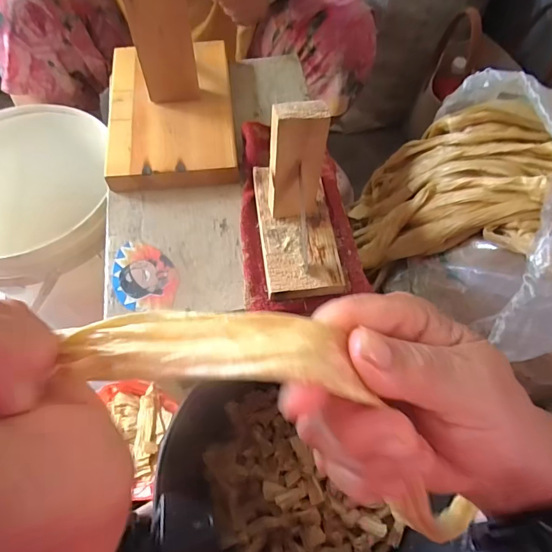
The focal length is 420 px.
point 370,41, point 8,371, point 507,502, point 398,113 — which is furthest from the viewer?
point 398,113

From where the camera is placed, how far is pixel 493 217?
1.543 feet

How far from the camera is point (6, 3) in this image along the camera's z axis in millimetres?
582

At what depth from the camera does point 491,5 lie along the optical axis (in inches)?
35.21

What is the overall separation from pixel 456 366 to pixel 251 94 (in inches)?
18.72

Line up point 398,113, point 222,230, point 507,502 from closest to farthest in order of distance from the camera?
1. point 507,502
2. point 222,230
3. point 398,113

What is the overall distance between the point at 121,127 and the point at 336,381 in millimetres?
433

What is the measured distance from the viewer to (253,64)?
54.2cm

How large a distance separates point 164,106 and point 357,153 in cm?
65.7

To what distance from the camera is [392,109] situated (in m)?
1.039

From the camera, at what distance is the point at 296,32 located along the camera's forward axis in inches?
24.71

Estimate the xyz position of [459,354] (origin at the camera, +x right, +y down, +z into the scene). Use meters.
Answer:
(0.068, 0.029, 0.154)

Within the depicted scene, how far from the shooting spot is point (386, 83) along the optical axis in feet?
3.278

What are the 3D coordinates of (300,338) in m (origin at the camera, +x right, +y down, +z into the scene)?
(0.008, 0.021, 0.138)

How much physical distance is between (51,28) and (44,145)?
0.193 m

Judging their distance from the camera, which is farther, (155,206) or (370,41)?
(370,41)

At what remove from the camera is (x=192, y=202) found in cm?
45.0

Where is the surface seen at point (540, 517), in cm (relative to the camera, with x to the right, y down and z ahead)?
(12.0, 10.9, 18.9)

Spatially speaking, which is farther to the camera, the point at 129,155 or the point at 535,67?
the point at 535,67

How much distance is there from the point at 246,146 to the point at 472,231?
0.915 feet

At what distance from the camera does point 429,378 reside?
14.3cm

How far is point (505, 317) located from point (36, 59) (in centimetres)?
72.7

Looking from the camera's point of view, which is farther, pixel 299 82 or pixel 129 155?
pixel 299 82
